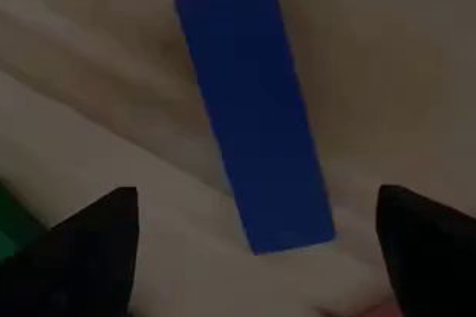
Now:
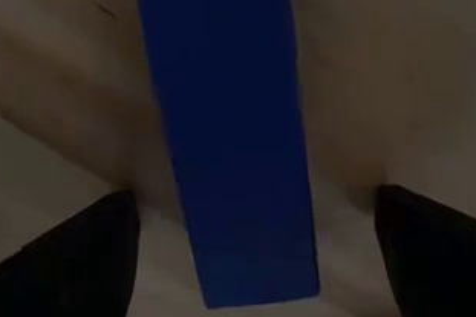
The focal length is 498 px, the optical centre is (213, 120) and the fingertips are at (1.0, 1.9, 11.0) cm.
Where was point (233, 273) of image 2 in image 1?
[271, 225]
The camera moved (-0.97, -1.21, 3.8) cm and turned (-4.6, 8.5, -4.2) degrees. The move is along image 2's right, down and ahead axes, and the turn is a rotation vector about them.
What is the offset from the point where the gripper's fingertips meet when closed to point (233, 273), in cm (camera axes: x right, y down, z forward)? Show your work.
In image 1: (271, 225)
Lens distortion: small
Without the rotation = (271, 225) rotated by (4.6, -8.5, 4.2) degrees = (190, 185)
Parallax in y = 185 - 273 = -88 px
Pixels from centre = 185 - 120 = 65 px
Depth = (focal length * move down - pixels from centre * move ahead) / parallax = (498 * (-1.21) - 65 * 3.8) / (-88) = (-602.58 - 247) / (-88) = -849.58 / (-88) = 9.7 cm
Right of the camera = (x - centre x) * depth / focal length = (233 - 213) * 9.7 / 498 = 0.4 cm
Down from the camera = (y - centre y) * depth / focal length = (273 - 120) * 9.7 / 498 = 3.0 cm
From the fingertips = (right, down, depth) - fingertips = (0.4, 3.0, 9.7) - (1.0, 1.9, 11.0) = (-0.6, 1.1, -1.3) cm
Between the fingers? yes
